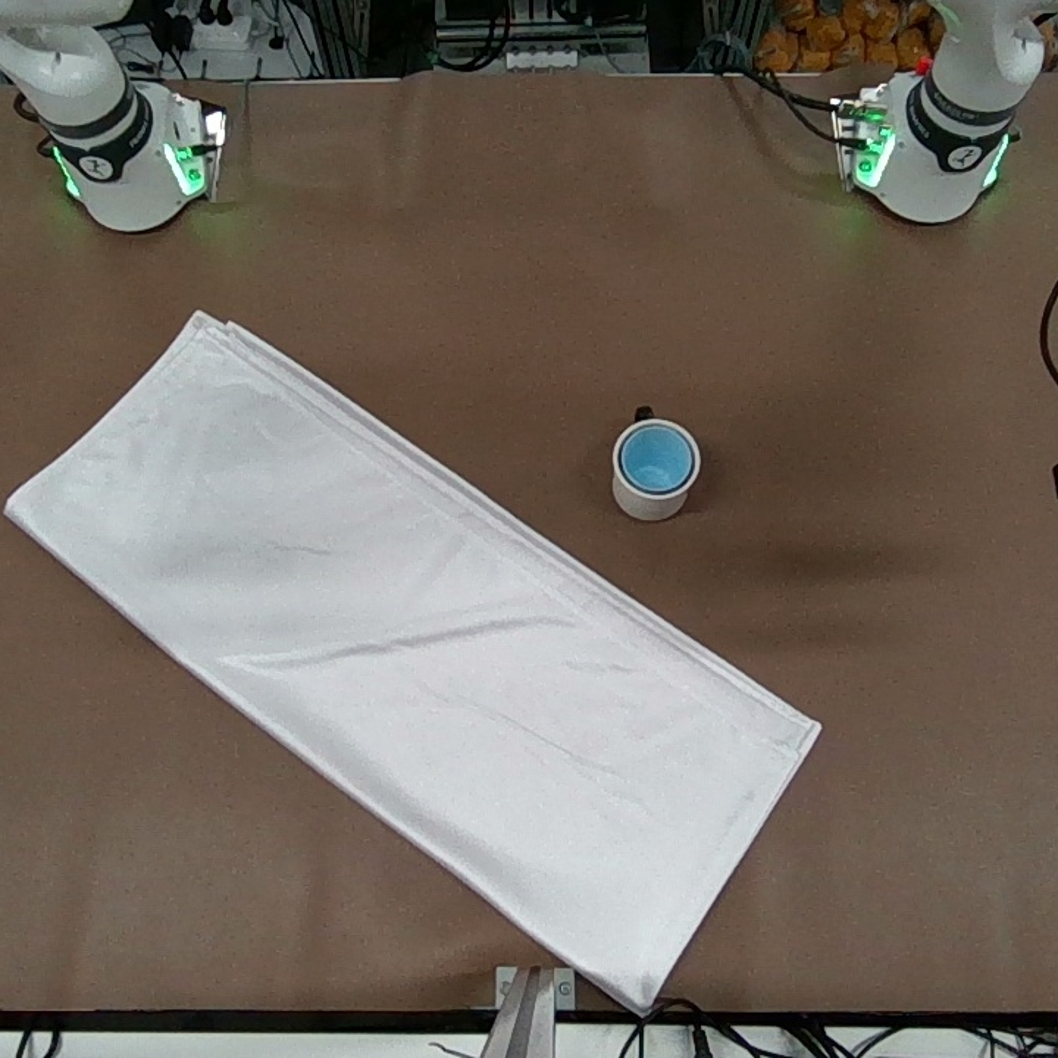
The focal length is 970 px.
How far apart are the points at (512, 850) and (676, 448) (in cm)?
46.1
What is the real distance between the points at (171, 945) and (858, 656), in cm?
78.0
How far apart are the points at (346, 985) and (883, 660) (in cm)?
65.6
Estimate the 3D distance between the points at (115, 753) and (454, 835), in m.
0.379
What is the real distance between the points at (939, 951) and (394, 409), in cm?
83.1
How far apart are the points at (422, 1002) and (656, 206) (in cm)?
97.7
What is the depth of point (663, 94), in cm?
132.6
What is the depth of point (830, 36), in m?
2.111
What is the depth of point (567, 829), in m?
1.002
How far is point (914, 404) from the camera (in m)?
1.166
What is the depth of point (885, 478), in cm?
113.5
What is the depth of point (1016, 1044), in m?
0.937
